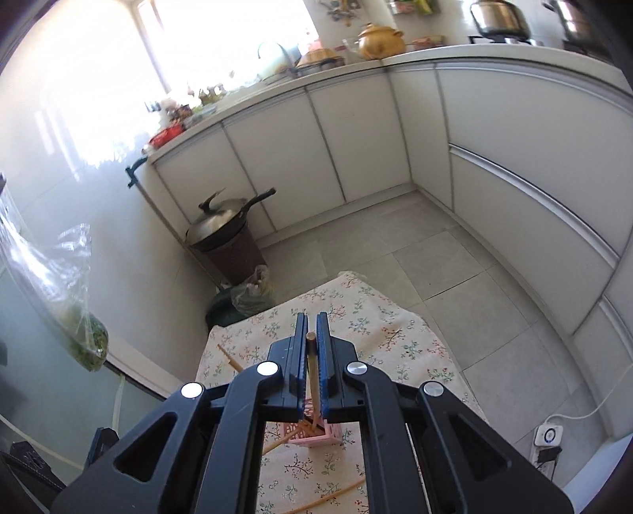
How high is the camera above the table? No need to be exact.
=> ~0.46 metres.
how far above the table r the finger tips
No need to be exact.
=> ~0.36 metres.
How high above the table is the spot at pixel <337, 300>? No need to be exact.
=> ~0.00 metres.
